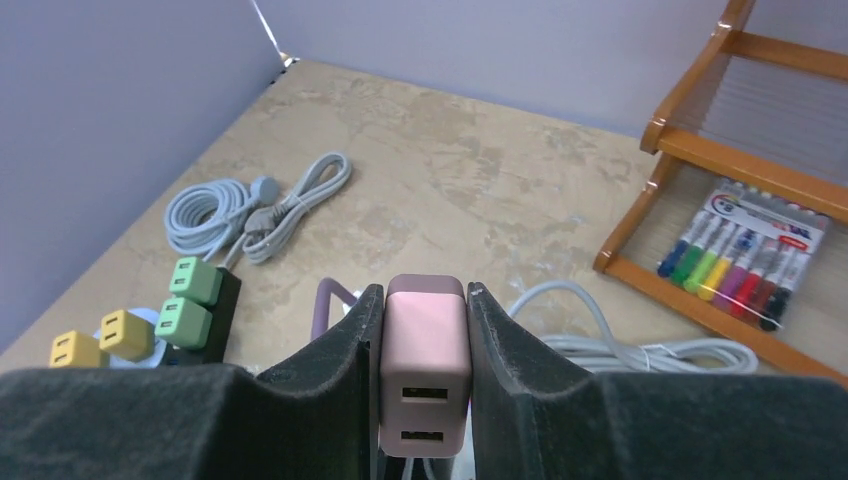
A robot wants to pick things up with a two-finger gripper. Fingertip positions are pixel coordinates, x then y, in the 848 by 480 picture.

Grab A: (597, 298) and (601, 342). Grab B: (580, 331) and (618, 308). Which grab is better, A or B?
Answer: B

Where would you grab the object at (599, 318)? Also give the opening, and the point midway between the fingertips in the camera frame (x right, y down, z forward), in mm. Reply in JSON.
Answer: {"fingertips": [[575, 311], [600, 296]], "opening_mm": 29, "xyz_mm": [152, 56, 424]}

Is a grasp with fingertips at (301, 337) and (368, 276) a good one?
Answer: Yes

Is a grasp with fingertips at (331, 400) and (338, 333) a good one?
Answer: No

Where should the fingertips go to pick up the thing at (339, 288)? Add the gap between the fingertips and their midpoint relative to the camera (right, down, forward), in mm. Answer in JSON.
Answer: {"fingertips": [[324, 355], [344, 266]], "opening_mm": 84, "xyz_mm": [-85, 54, 380]}

